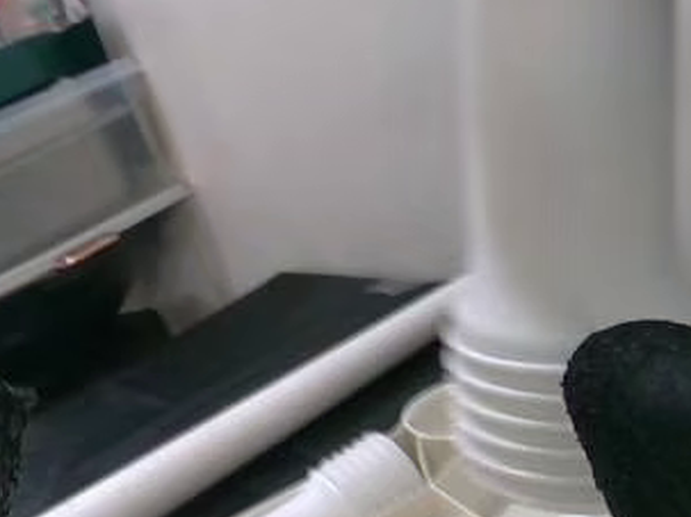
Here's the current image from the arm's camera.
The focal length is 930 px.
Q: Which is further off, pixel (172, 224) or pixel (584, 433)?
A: Pixel (172, 224).
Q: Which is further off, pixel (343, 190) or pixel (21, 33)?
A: Pixel (21, 33).
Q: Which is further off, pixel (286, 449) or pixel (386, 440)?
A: Pixel (286, 449).
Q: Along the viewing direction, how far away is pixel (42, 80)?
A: 0.864 m.
